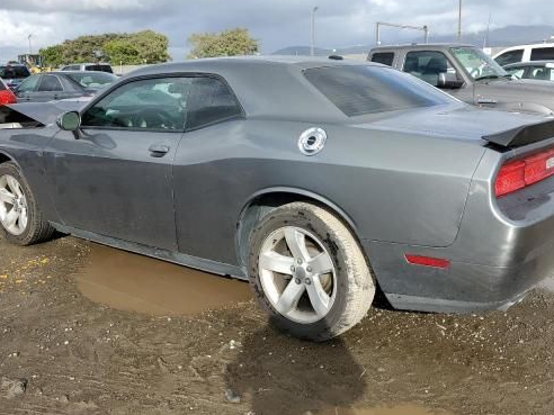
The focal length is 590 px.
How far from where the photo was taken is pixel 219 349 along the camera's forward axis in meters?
3.23

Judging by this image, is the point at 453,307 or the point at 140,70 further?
the point at 140,70

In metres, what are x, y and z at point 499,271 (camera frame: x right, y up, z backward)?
(0.99, -0.29, -2.61)

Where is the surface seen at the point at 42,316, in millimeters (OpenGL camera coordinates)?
(-1484, -690, -3770)

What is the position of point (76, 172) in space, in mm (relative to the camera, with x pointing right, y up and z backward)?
(-1460, 254, -4318)

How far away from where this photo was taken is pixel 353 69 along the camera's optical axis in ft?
12.8

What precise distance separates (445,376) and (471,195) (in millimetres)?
935

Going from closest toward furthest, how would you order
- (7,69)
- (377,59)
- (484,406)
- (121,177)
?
1. (484,406)
2. (121,177)
3. (377,59)
4. (7,69)

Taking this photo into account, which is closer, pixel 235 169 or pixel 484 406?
pixel 484 406

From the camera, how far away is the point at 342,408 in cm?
264

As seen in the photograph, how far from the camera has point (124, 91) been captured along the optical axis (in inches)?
166

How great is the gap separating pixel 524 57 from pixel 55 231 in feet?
44.6

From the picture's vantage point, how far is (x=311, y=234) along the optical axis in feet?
10.1

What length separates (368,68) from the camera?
4.06 m

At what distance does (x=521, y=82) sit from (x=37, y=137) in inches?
247

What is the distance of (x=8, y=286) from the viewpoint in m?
4.31

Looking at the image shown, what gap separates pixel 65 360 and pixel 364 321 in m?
1.69

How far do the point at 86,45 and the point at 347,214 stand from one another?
74012 millimetres

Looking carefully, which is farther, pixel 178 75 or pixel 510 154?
pixel 178 75

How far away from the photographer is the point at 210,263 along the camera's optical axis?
12.0ft

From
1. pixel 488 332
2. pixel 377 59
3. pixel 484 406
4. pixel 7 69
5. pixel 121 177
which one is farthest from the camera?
pixel 7 69

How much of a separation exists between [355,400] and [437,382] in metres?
0.43

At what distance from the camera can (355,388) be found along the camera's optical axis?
280 cm
